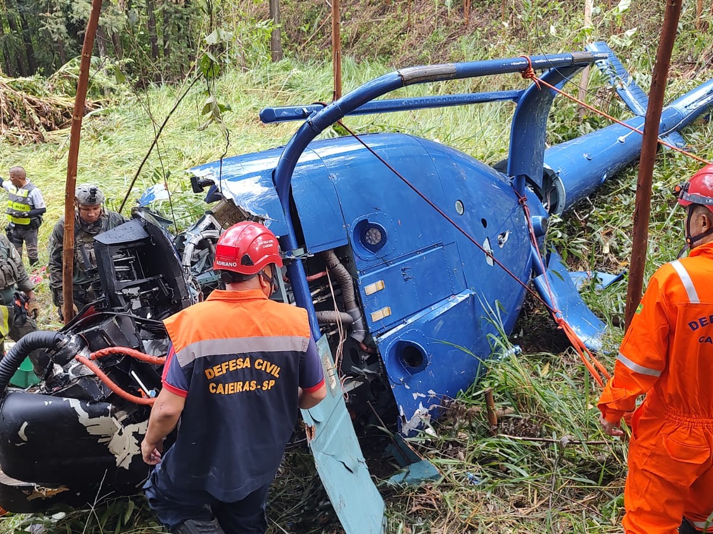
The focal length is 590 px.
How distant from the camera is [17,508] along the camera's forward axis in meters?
2.53

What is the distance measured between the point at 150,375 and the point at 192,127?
286 inches

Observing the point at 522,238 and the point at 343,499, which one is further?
the point at 522,238

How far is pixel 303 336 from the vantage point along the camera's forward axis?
81.7 inches

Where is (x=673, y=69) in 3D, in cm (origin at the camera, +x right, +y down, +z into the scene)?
(382, -239, 731)

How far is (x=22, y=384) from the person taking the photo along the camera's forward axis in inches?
142

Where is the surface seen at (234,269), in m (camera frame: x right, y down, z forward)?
(-0.42, 0.01, 2.00)

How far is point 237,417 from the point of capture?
2.04 metres

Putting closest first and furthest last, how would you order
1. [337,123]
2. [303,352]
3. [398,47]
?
[303,352] → [337,123] → [398,47]

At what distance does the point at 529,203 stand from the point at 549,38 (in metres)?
5.29

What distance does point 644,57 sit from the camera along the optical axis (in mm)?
7323

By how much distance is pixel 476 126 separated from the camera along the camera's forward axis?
7.05 m

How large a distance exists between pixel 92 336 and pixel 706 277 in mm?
2531

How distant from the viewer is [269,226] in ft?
9.55

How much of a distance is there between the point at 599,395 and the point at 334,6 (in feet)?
12.1

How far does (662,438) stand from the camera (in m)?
2.16

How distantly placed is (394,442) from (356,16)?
38.0 ft

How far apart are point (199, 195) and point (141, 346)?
2788 mm

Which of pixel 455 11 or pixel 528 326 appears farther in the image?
pixel 455 11

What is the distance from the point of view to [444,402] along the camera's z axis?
11.6 feet

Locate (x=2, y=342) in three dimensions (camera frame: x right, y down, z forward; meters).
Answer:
(-1.53, 0.33, 2.44)

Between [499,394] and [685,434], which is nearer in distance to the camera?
[685,434]

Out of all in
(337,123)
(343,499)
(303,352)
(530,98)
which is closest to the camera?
(303,352)
